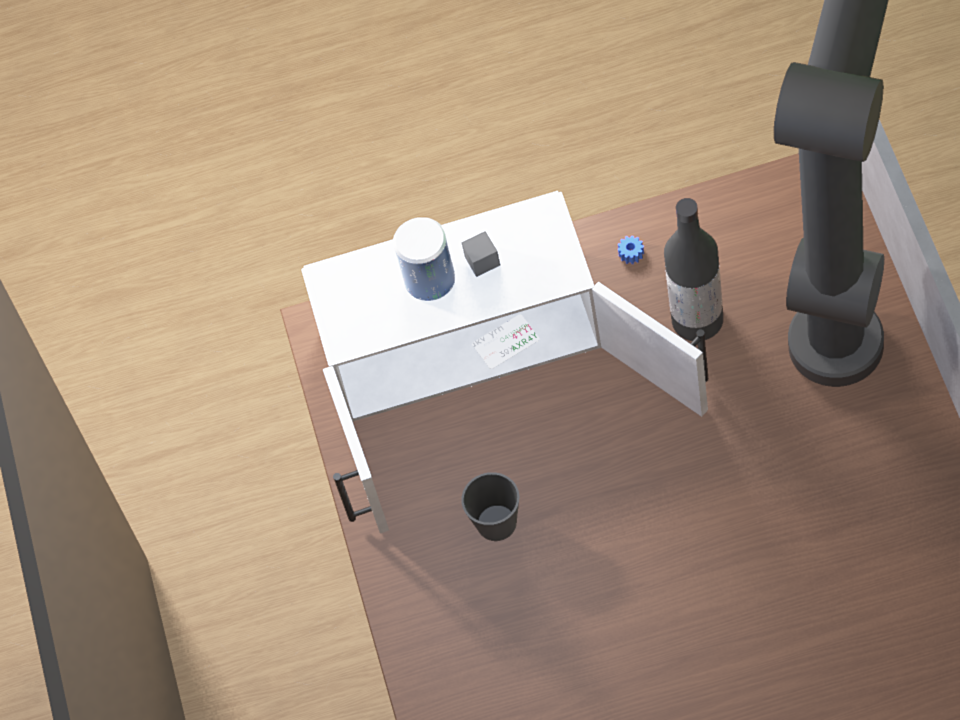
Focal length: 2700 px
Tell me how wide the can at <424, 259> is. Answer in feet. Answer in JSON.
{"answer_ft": 0.2}
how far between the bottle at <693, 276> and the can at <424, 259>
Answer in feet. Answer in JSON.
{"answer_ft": 1.2}
